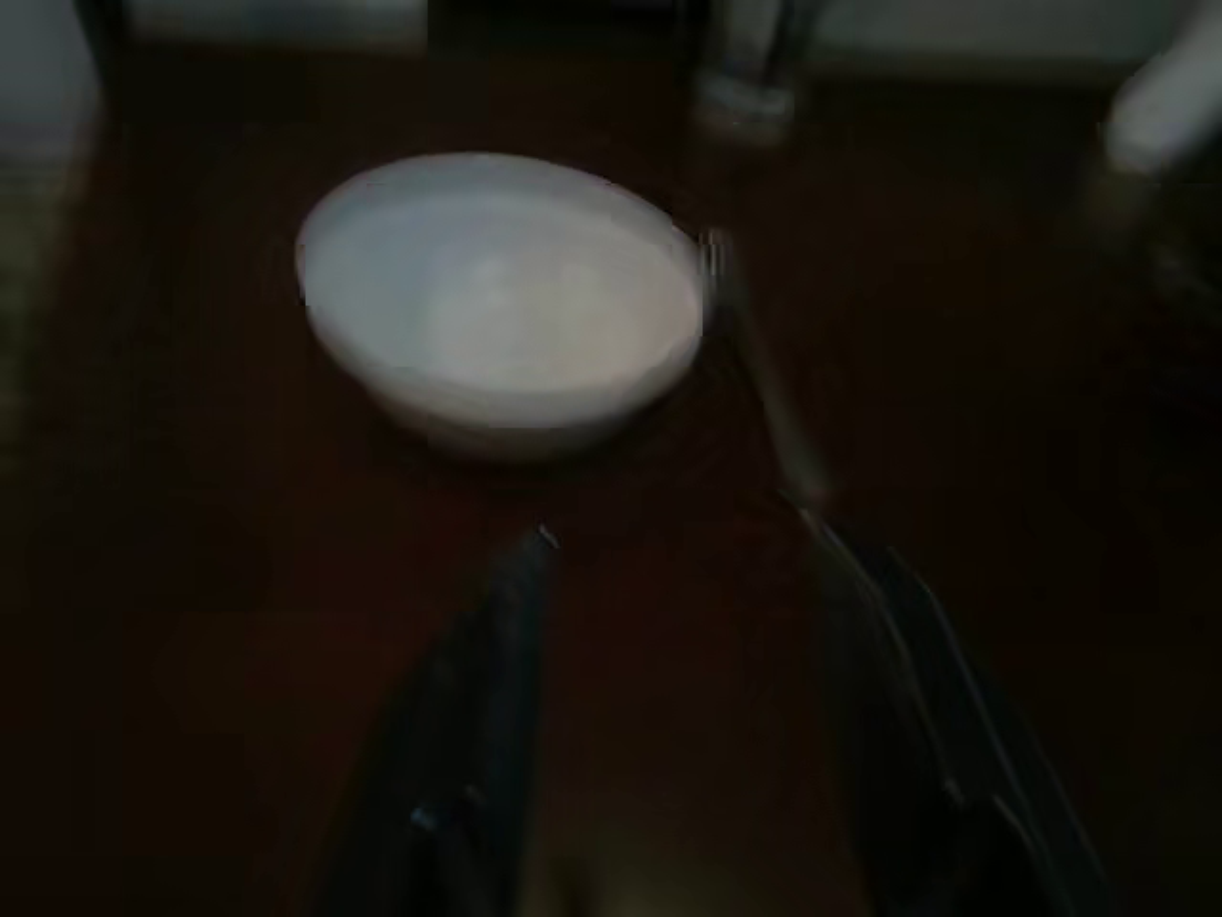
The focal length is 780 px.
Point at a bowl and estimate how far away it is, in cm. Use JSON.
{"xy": [440, 262], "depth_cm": 34.2}
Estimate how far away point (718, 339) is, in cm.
37.7
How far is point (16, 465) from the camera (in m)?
0.286
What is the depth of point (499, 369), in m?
0.329
